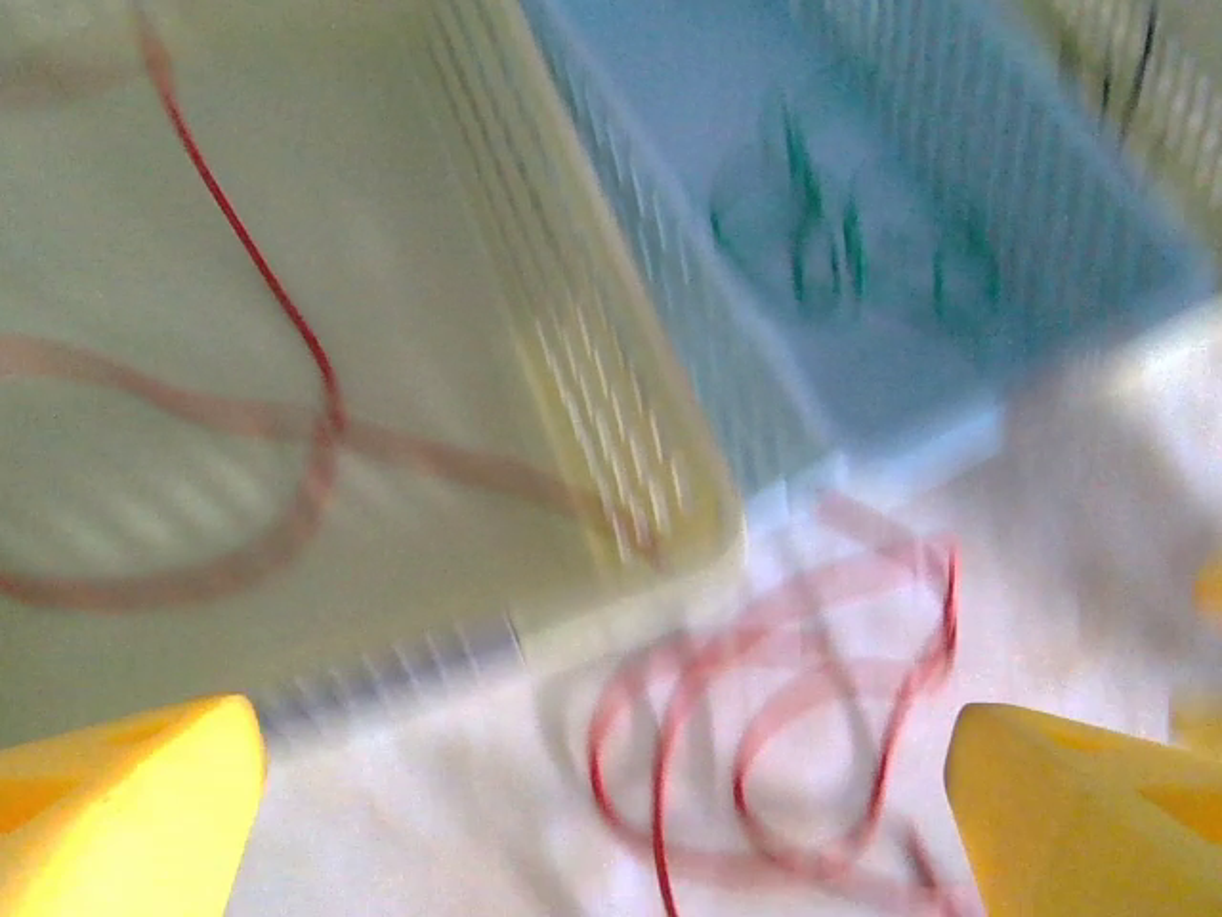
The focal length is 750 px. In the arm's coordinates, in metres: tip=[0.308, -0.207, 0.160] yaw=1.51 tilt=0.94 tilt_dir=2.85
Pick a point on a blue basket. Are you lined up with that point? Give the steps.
Blue basket: pixel (927, 94)
Spot straight below the gripper: (452, 786)
Offset right in the picture ≈ 0.189 m
Offset up in the picture ≈ 0.303 m
Picture right, in the arm's axes = (cos(yaw), sin(yaw)) = (cos(1.51), sin(1.51)) = (0.061, 0.998)
Picture up, in the arm's axes = (-sin(yaw), cos(yaw)) = (-0.998, 0.061)
Move = offset right * picture right + offset up * picture up = 0.189 * (0.061, 0.998) + 0.303 * (-0.998, 0.061) = (-0.291, 0.207) m
New position = tip + move = (0.308, -0.207) + (-0.291, 0.207) = (0.017, 0.000) m
Distance to move = sqrt((-0.291)^2 + 0.207^2) = 0.357 m
Lined up (within 0.02 m)? 0.357 >= 0.02, so no
